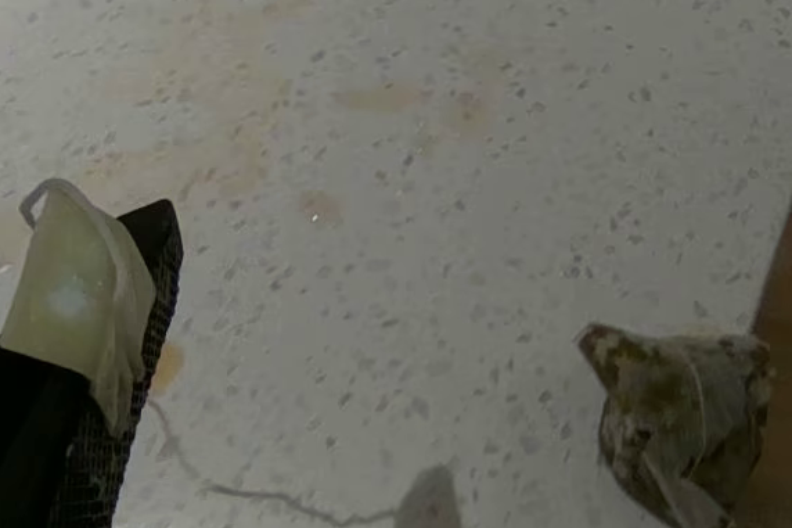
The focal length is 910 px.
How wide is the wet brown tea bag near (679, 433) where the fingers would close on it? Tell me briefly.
It measures about 3.0 centimetres.

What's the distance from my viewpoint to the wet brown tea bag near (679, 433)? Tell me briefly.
It's about 16.0 centimetres away.

